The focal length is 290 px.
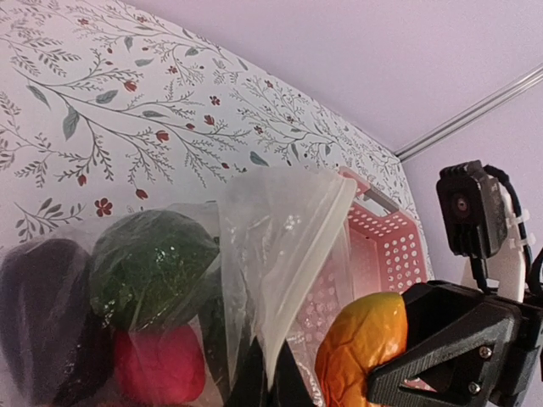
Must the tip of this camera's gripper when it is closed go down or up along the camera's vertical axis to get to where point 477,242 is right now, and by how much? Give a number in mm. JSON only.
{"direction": "up", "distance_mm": 27}

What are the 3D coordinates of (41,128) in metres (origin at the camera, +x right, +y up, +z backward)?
(-0.205, 0.064, -0.200)

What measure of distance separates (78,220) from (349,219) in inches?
13.93

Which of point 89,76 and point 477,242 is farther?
point 89,76

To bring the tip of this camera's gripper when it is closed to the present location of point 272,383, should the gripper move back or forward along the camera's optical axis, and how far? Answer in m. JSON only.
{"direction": "back", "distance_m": 0.027}

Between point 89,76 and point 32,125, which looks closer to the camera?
point 32,125

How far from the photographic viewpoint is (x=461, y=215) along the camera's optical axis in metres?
0.145

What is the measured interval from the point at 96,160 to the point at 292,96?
374 mm

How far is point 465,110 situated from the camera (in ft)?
2.149

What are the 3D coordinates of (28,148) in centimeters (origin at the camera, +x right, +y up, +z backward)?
(-20.7, 4.4, -18.7)

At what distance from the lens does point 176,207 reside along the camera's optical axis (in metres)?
0.257

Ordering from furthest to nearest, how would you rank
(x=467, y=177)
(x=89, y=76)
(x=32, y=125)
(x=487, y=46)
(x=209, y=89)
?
(x=487, y=46)
(x=209, y=89)
(x=89, y=76)
(x=32, y=125)
(x=467, y=177)

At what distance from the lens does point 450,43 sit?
0.458 metres

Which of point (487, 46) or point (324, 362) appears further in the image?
point (487, 46)

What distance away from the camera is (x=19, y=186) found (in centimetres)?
17.3

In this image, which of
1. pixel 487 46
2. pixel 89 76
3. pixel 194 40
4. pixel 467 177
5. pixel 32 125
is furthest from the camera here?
pixel 487 46

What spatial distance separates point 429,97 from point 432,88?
0.103ft

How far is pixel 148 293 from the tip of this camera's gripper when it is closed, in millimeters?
84

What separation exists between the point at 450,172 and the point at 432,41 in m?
0.482

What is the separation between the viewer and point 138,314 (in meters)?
0.143

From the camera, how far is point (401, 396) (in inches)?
4.08

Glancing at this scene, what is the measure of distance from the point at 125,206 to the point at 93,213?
0.098 feet

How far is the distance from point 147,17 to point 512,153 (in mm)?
855

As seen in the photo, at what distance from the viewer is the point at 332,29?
17.20 inches

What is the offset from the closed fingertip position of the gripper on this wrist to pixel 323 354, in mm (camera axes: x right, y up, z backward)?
(26, -22, -28)

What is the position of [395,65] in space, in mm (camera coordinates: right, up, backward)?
(262, 277, -516)

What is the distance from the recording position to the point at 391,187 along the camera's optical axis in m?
0.642
